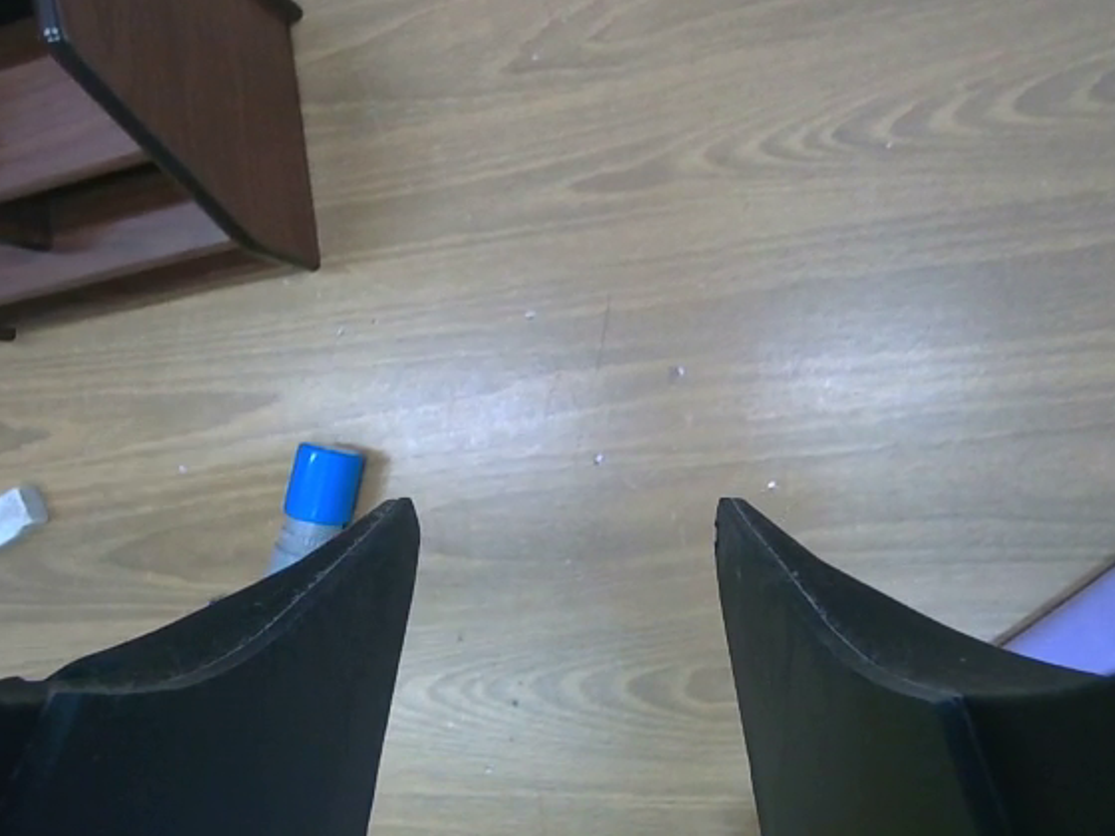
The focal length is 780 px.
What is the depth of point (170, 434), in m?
0.375
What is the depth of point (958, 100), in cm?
30.2
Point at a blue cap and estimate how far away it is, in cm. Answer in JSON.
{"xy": [325, 478], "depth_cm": 32.8}
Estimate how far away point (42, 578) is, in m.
0.388
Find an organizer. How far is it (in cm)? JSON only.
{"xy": [126, 110], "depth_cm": 25.7}
